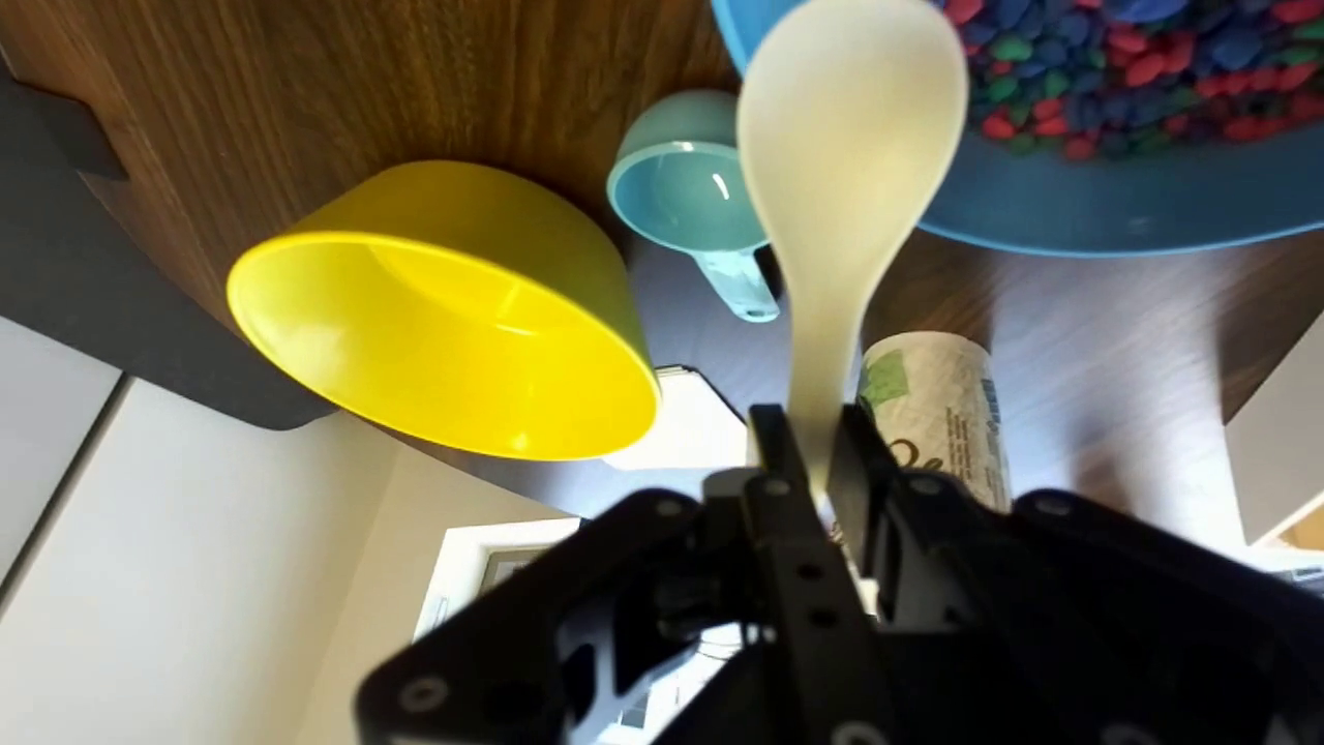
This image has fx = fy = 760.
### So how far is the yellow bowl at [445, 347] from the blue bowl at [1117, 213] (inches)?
About 12.0 in.

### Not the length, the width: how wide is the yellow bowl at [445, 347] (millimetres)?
About 138 mm.

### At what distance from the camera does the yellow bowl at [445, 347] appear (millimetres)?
About 391 mm.

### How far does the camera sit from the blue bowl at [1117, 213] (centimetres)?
About 18.9 cm.

